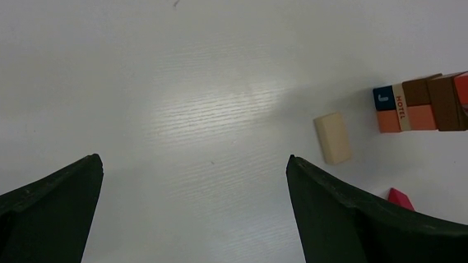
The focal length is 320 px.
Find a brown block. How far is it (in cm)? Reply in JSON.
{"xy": [415, 88], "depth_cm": 37.4}
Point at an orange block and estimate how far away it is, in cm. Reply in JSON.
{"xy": [421, 114], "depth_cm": 37.5}
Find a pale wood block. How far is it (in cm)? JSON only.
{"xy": [331, 131], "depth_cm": 39.2}
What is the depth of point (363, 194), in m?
0.10
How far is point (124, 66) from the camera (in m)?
0.33
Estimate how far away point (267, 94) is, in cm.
38.2
